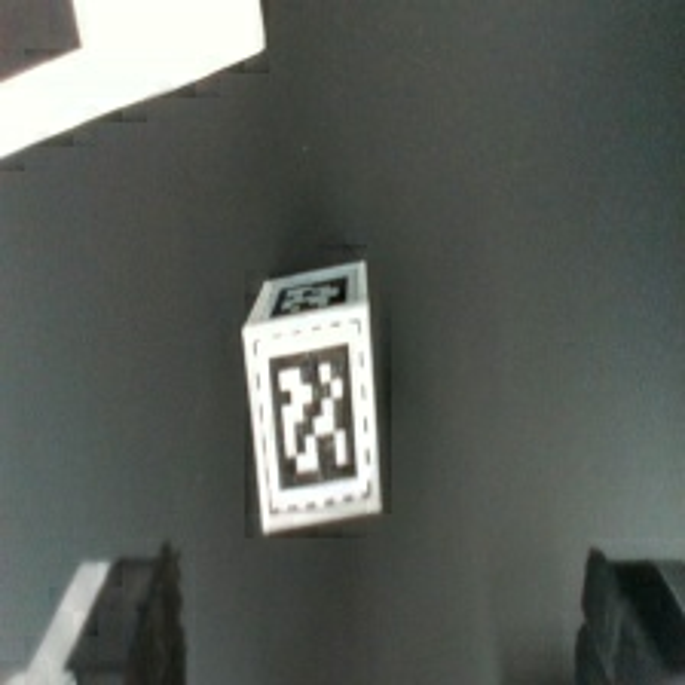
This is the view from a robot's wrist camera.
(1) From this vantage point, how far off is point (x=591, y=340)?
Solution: 14.9 cm
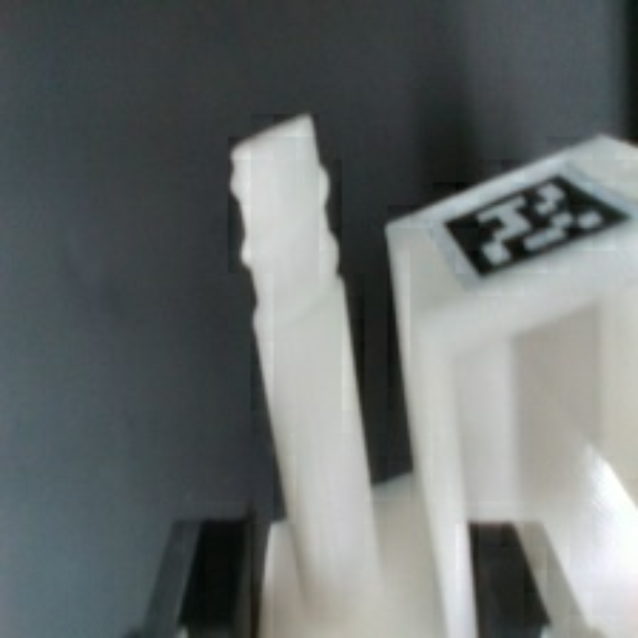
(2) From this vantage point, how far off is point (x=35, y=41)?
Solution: 13.2 cm
